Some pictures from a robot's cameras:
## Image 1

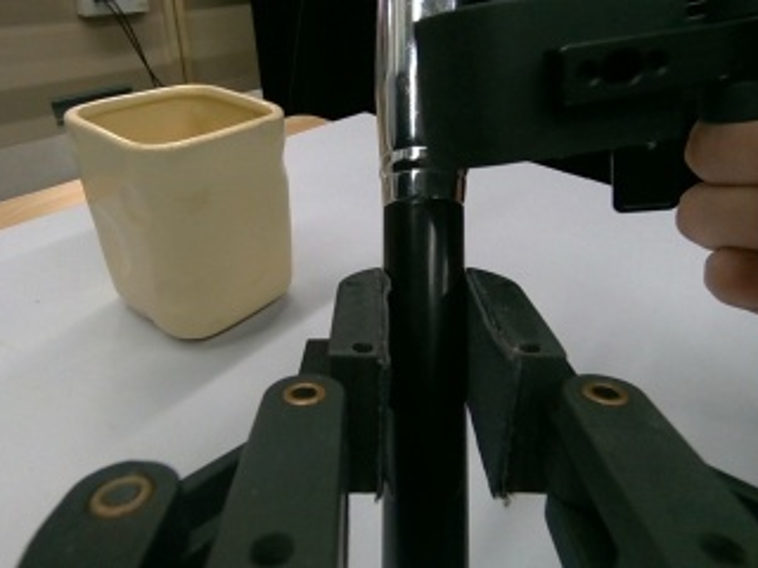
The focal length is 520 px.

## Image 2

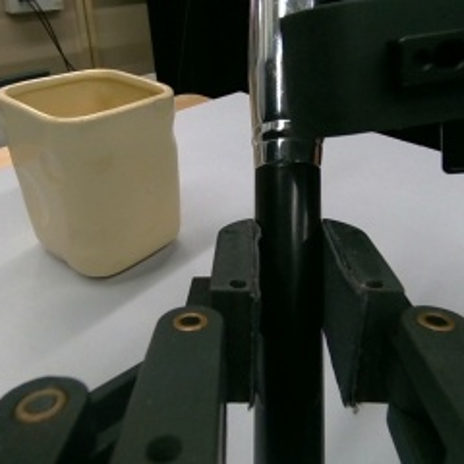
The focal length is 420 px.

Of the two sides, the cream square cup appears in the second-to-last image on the left.
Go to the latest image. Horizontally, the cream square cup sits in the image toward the left.
